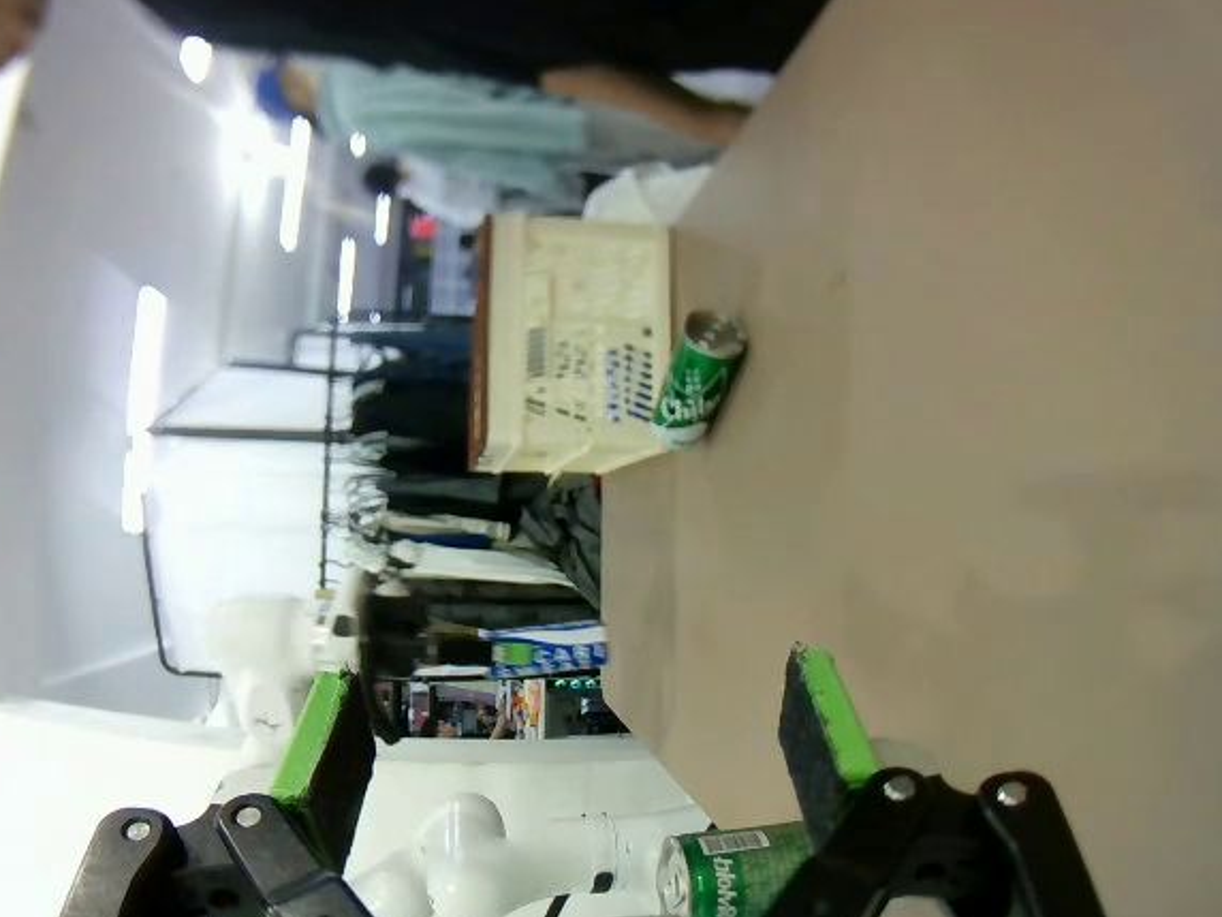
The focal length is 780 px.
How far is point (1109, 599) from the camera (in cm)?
22.9
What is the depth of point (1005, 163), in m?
0.29
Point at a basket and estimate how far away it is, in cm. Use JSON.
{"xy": [573, 321], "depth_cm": 81.1}
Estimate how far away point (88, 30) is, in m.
2.40
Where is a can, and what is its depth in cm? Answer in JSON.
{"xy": [706, 364], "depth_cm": 61.7}
